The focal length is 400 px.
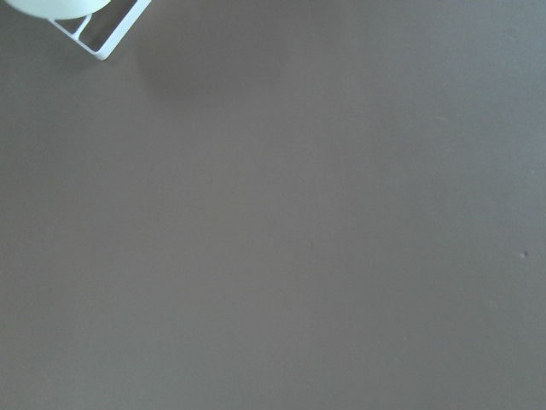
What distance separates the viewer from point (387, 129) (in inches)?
12.76

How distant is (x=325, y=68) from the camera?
0.324 metres

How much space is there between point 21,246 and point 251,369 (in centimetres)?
21.0

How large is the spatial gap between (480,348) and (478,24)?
26.5 cm

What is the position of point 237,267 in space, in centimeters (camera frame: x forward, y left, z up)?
(31.6, 2.9, -4.8)

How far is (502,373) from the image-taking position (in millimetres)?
316

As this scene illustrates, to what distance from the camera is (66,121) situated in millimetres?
319

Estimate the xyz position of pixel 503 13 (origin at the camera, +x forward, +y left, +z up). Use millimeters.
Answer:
(332, -194, 163)

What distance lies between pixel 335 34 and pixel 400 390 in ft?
0.953

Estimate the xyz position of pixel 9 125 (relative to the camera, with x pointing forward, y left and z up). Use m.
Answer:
(0.319, 0.213, 0.066)

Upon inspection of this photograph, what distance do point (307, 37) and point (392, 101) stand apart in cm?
8.6

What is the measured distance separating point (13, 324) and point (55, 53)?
0.222m

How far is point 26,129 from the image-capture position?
319mm

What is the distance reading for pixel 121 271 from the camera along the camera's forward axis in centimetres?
31.9

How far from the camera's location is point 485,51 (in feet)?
1.082

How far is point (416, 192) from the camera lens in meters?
0.322

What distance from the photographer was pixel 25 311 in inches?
12.57

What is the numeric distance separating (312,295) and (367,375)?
7.5 cm
